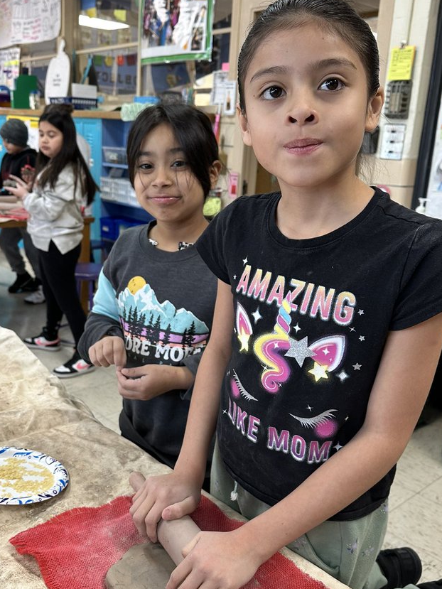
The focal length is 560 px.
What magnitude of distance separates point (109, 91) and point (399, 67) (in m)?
3.08

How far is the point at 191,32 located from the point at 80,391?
2579 mm

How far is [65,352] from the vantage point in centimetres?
363

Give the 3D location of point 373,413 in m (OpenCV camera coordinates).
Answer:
(0.19, 0.15, 0.72)

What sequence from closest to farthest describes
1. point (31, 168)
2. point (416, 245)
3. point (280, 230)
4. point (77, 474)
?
point (416, 245), point (280, 230), point (77, 474), point (31, 168)

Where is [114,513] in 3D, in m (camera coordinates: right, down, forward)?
(-0.16, 0.33, 0.84)

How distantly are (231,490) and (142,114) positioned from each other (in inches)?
32.1

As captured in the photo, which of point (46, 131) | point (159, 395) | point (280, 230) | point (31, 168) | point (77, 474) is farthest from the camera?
point (31, 168)

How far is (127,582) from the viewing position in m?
0.69

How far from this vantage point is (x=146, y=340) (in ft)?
4.02

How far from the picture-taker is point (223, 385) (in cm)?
90

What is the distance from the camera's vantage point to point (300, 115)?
25.9 inches

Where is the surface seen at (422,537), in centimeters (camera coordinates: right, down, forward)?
(70, 84, 195)

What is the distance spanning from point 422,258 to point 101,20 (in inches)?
199

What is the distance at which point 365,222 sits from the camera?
28.8 inches

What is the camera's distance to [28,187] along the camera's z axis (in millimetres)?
3937

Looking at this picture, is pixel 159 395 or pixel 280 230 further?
pixel 159 395

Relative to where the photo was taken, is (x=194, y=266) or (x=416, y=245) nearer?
(x=416, y=245)

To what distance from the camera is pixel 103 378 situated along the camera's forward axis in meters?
3.24

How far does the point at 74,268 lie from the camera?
3.45 m

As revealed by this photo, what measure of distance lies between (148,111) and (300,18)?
0.60 meters

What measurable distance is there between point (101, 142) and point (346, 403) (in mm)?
4148

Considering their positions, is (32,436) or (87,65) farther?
(87,65)
